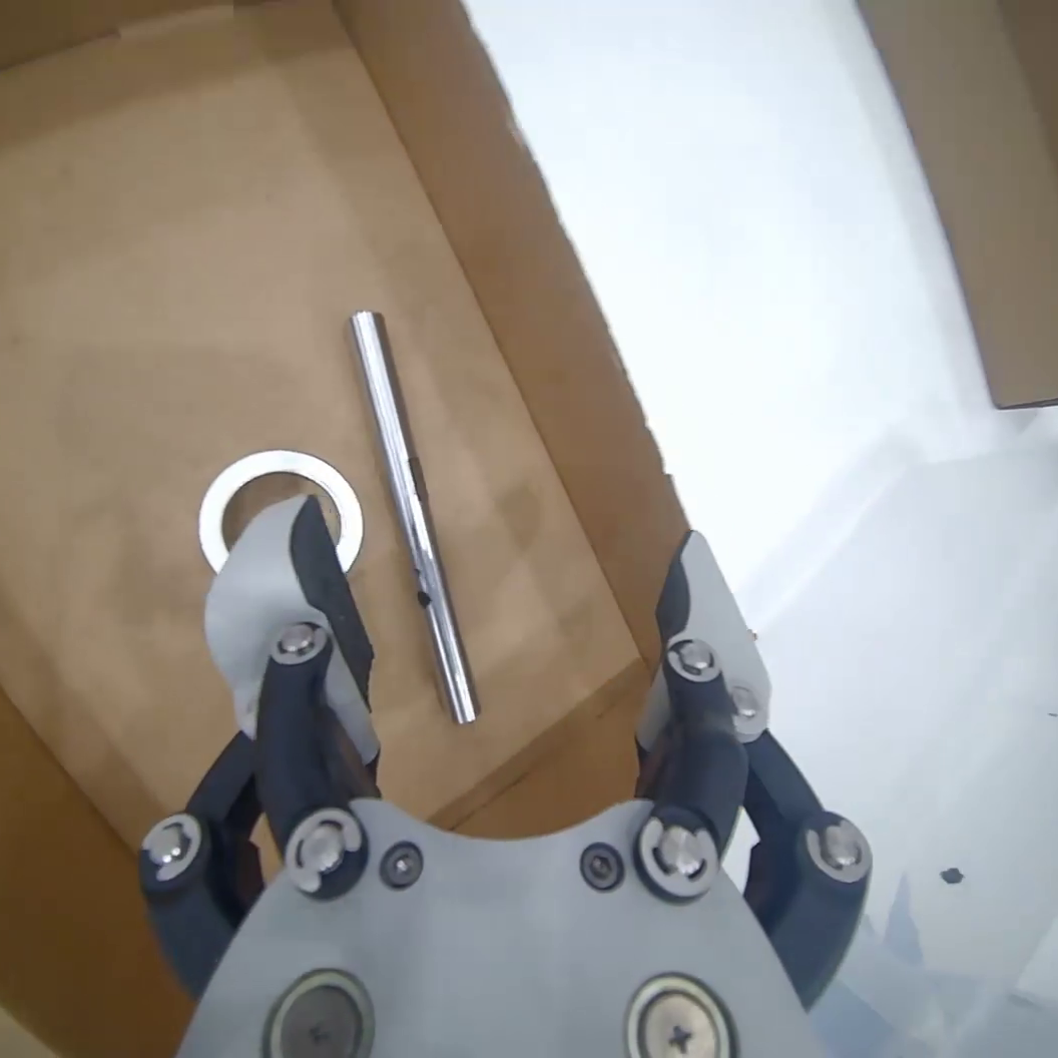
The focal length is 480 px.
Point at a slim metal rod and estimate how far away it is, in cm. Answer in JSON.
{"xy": [367, 325], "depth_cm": 17.6}
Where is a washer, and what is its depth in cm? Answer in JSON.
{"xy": [278, 461], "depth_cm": 17.0}
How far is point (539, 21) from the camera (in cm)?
20.7
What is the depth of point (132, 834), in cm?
16.2
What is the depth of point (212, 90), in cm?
16.2
